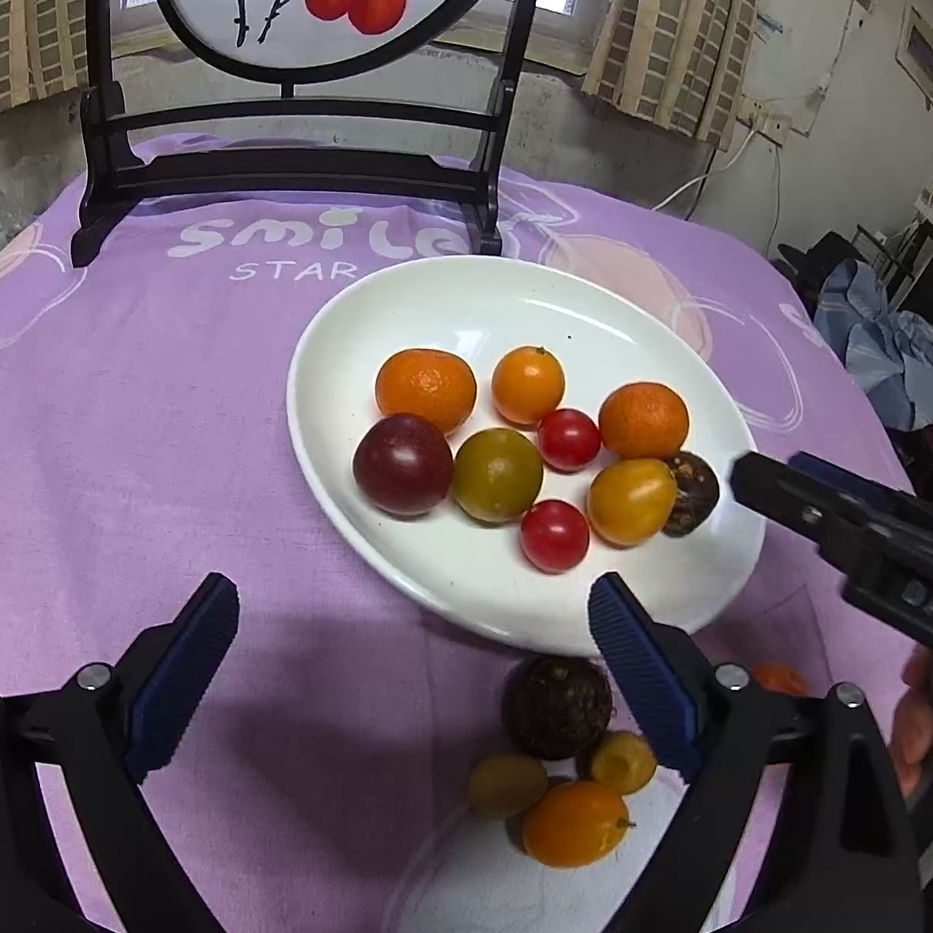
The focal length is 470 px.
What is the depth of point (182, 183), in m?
0.330
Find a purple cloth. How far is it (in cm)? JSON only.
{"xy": [78, 448], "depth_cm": 19.5}
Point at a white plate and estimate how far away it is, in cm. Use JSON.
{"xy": [467, 305], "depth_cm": 28.6}
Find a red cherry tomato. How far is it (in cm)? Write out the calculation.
Location: (553, 528)
Endpoints: (555, 499), (555, 573)
Span in pixels = 573 - 499 = 74 px
True span ≈ 2.9 cm
Depth = focal length · true span / span in pixels = 470 · 2.9 / 74 = 18.4 cm
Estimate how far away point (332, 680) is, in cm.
15.8
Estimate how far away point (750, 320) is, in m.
0.352
